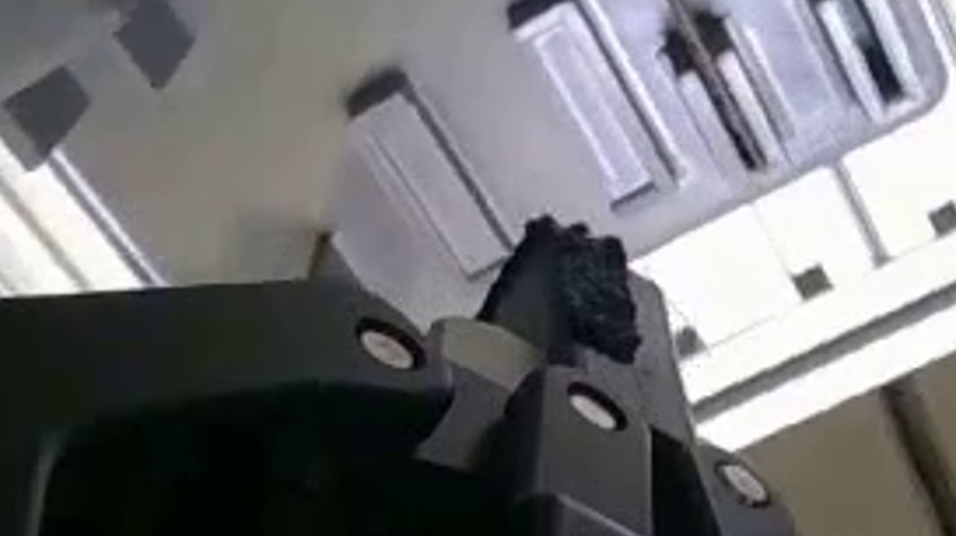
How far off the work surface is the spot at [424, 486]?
25.2 centimetres
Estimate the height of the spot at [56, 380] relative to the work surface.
26.6 centimetres
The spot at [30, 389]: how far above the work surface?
26.8 centimetres
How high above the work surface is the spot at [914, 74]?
2.1 centimetres
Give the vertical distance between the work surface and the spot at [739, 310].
0.0 centimetres
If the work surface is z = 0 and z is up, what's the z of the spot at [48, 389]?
26.7 centimetres
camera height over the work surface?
34.0 centimetres
